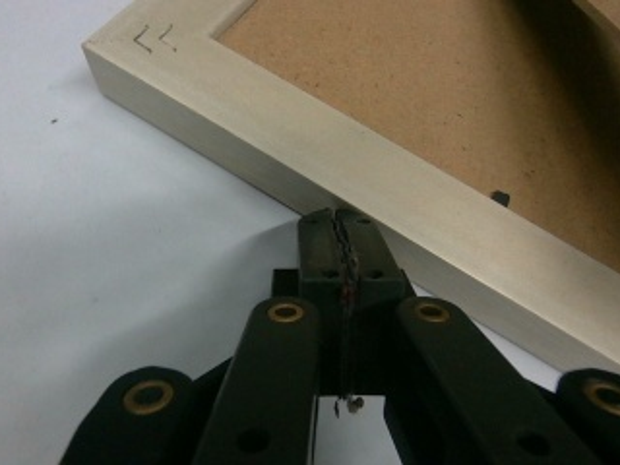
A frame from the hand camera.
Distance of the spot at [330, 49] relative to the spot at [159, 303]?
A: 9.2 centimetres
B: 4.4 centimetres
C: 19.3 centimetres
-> A
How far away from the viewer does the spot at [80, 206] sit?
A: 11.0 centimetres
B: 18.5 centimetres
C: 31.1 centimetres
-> A
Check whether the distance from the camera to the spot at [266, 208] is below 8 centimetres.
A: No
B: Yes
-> A
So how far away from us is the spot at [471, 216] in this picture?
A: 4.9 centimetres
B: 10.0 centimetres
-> B
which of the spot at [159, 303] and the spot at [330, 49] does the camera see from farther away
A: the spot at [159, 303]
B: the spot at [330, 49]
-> B
